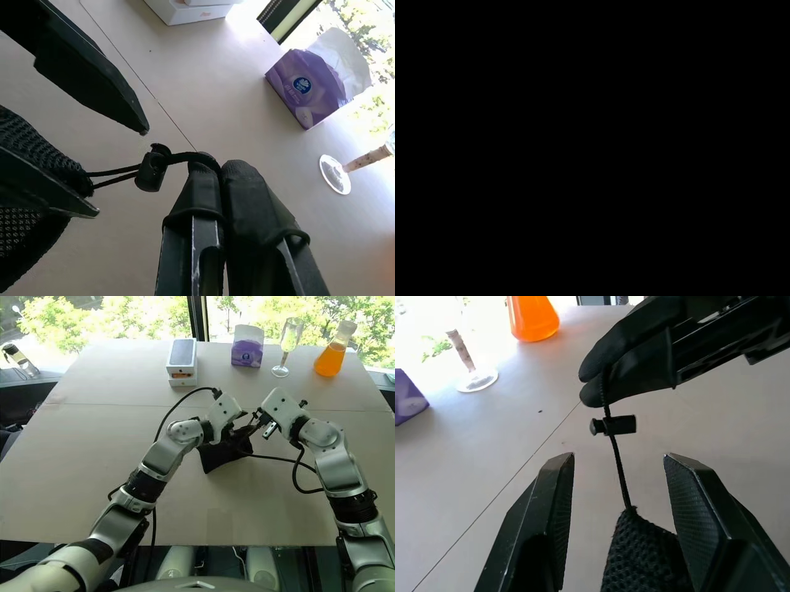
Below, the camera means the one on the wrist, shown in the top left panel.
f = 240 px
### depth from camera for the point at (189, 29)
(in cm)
Approximately 36.4 centimetres

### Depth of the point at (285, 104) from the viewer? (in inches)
Approximately 16.0 inches

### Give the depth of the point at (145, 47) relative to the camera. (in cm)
Approximately 28.9 centimetres

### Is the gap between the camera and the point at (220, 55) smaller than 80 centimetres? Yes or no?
Yes

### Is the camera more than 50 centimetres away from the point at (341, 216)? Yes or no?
No

